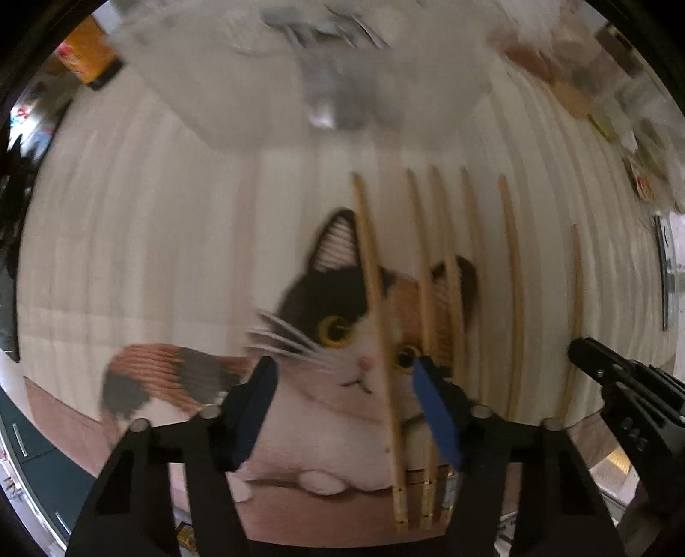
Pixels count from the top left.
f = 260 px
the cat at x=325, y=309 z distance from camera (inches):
5.5
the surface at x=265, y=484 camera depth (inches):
4.8
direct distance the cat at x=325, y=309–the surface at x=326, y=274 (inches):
0.7
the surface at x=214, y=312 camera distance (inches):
5.4
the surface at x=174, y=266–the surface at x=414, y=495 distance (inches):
8.5
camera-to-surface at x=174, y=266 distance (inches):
5.5
